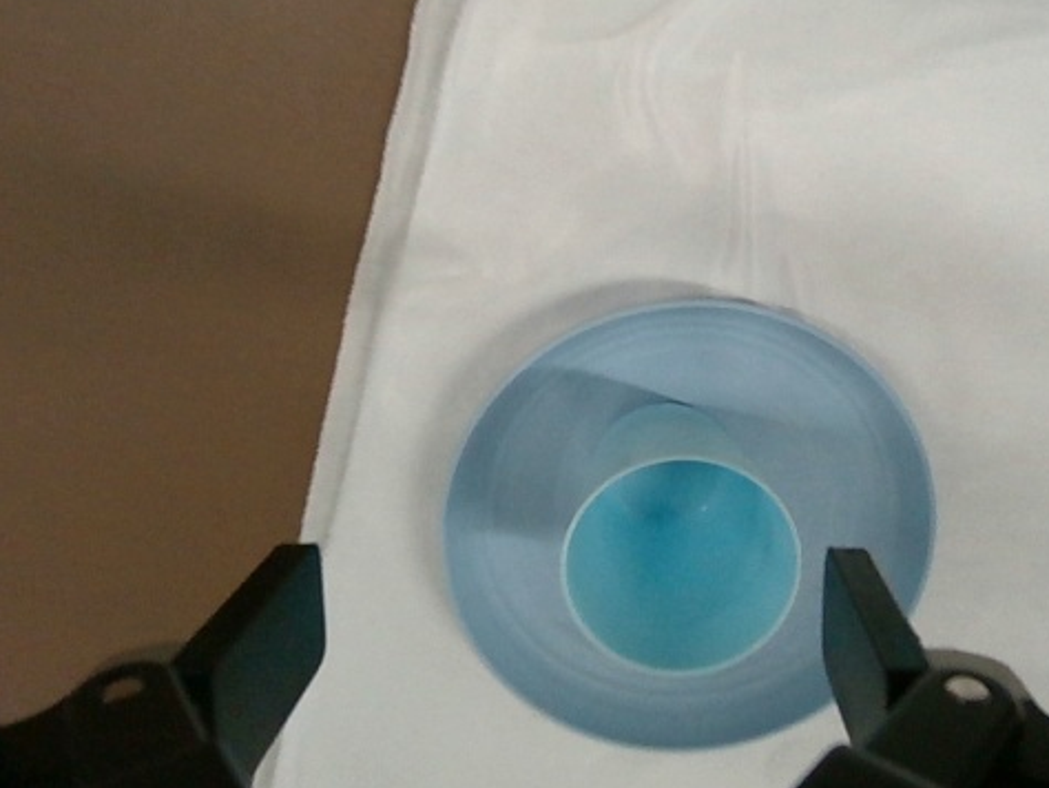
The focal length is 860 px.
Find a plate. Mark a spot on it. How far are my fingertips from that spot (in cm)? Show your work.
Where the fingertips would meet: pixel (572, 597), depth ≈ 16.4 cm
Plate: pixel (523, 461), depth ≈ 34.9 cm
Forward = object depth - fingertip depth = 34.9 - 16.4 = 18.5 cm
Right of the fingertips ≈ -3.2 cm
Down from the fingertips ≈ 1.4 cm
Total distance = √(forward² + right² + down²) = √(18.5² + (-3.2)² + 1.4²) = 18.8 cm
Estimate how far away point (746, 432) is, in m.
0.352
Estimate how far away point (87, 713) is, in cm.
10.0
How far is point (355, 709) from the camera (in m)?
0.372
